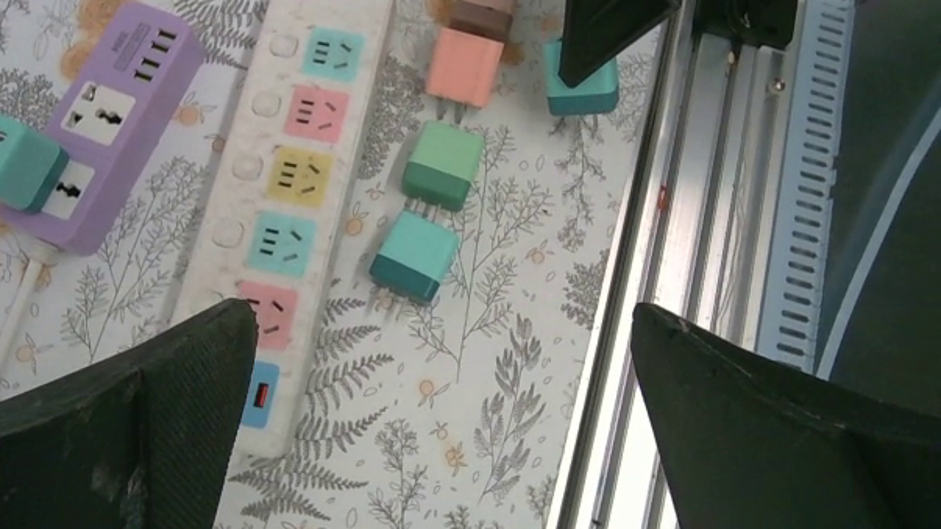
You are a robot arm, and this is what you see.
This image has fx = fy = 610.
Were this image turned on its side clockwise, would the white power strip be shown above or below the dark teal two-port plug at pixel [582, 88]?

above

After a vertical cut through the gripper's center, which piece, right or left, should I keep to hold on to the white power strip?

left

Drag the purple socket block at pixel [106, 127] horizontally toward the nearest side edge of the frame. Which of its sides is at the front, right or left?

left

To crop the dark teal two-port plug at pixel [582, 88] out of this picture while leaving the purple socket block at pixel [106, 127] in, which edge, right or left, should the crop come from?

right

